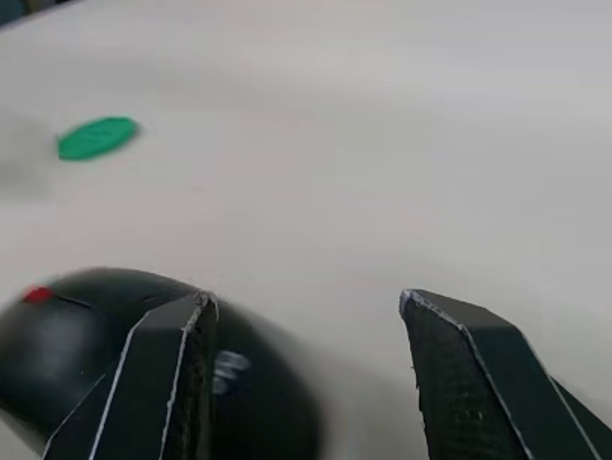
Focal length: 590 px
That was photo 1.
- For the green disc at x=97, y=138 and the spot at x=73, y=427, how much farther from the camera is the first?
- Just about 28.5 centimeters.
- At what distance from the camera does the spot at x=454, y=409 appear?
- The spot at x=454, y=409 sits about 7.8 centimeters away.
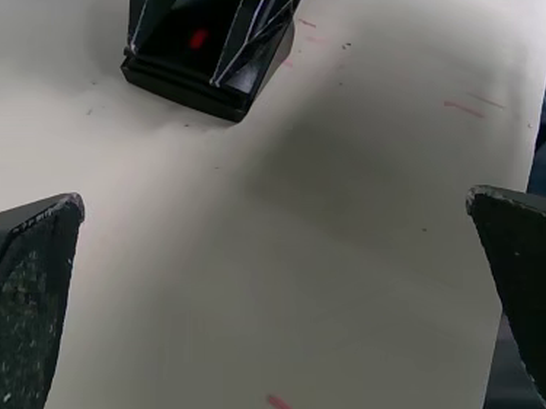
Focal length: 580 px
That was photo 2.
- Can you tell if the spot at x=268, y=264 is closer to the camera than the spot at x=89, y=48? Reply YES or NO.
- YES
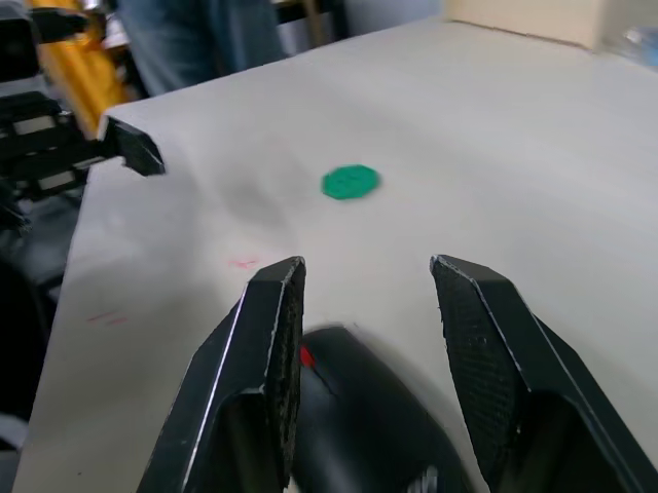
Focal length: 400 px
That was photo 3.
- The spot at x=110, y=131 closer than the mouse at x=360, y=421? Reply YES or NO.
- NO
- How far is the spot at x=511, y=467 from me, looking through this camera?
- It's about 6.3 centimeters away.
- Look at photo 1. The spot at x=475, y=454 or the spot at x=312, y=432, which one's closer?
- That would be the spot at x=475, y=454.
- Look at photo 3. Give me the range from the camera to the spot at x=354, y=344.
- Depth: 19.9 centimeters.
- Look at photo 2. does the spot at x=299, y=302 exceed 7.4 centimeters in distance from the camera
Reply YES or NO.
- YES
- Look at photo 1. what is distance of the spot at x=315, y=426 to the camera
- It's about 14.8 centimeters away.
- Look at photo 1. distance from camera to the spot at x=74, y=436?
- Its depth is about 6.0 centimeters.
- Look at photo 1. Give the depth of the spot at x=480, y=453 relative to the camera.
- I'd say 6.9 centimeters.
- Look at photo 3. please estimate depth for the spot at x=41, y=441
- About 21.6 centimeters from the camera.
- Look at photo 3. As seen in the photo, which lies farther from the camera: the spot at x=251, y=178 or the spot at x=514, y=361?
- the spot at x=251, y=178
